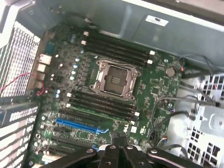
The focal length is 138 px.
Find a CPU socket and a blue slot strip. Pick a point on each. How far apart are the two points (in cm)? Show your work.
CPU socket: at (114, 79), depth ≈ 30.8 cm
Blue slot strip: at (79, 125), depth ≈ 29.4 cm
Offset in the image plane ≈ 12.4 cm
Depth offset = 30.8 - 29.4 = 1.4 cm
Total distance = sqrt(offset in the image plane^2 + depth offset^2) = sqrt(12.4^2 + 1.4^2) = 12.5 cm
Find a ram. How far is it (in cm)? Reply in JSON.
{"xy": [103, 114], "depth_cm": 28.9}
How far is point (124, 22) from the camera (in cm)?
23.7
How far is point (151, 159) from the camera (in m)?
0.089
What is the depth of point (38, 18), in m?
0.214
